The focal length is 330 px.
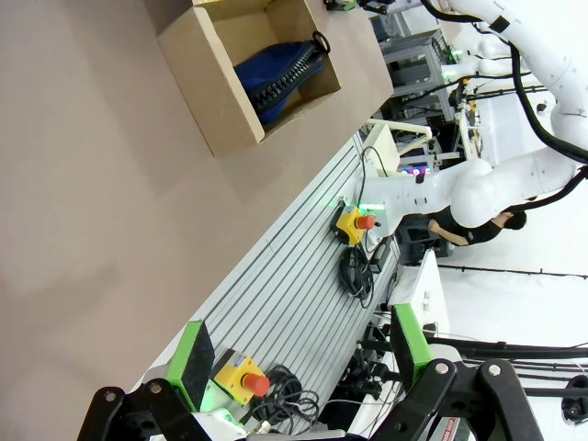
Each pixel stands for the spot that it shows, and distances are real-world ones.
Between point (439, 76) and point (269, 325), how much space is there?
7.061ft

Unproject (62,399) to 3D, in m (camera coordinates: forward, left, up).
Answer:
(0.255, 0.244, -0.182)

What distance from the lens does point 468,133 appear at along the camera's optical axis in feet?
7.856

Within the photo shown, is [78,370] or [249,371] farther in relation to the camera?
[249,371]

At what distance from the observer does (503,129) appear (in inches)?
85.59

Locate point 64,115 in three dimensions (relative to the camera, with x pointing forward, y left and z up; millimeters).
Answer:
(272, 236, 113)

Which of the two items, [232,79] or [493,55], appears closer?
[232,79]

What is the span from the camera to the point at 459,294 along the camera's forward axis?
9.151 feet

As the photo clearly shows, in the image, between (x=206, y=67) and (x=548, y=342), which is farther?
(x=548, y=342)

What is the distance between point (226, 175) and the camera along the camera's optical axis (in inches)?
17.65

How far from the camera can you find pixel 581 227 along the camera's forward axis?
2275mm

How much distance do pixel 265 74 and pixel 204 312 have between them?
411 millimetres

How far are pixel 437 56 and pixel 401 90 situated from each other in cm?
41.4

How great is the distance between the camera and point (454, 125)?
2.467 meters

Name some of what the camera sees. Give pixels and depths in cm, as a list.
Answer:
- box (207,92): 36.7 cm
- pouch (280,73): 39.0 cm

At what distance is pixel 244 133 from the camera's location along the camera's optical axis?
37.9 cm

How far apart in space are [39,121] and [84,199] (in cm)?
9.7

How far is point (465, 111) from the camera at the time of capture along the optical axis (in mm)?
2412
